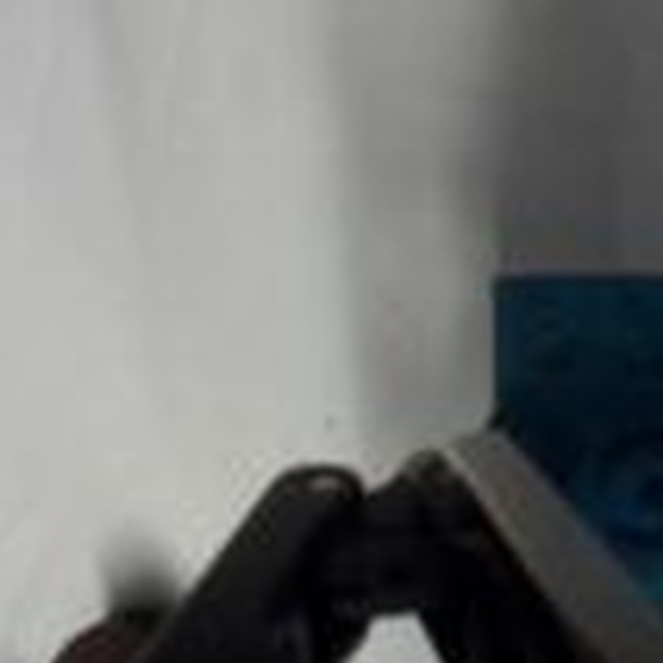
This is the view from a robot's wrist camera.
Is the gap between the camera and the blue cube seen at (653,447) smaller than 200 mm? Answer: Yes
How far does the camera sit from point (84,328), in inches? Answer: It's about 9 in away.
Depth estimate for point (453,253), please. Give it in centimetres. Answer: Its depth is about 20 cm.
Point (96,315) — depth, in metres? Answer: Close to 0.24 m.
